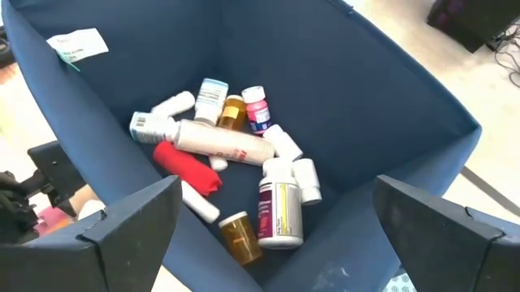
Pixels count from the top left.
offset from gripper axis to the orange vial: 1 inch left, then 8 inches down.
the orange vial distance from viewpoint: 15 inches.
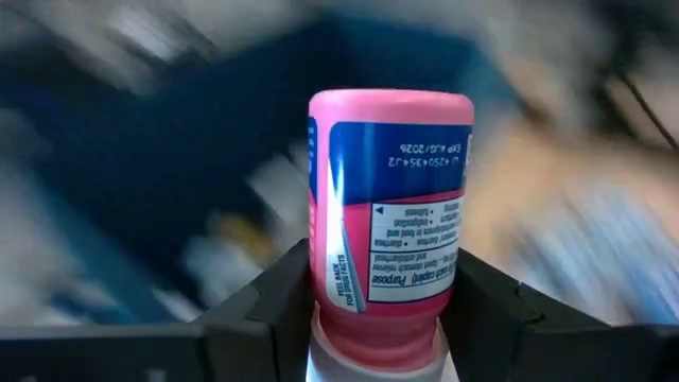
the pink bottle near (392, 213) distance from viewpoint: 3 inches.
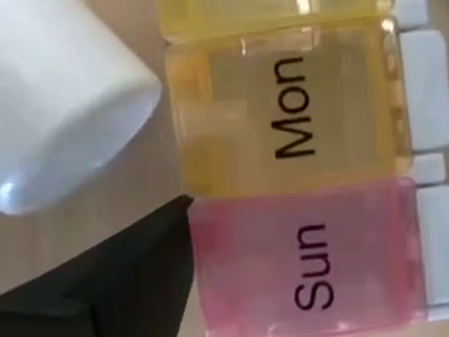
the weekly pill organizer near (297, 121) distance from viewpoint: 3 inches.
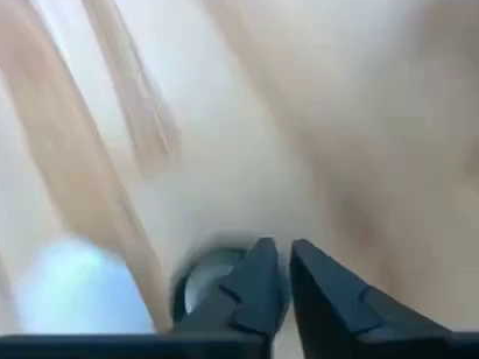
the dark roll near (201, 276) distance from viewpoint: 8 inches.
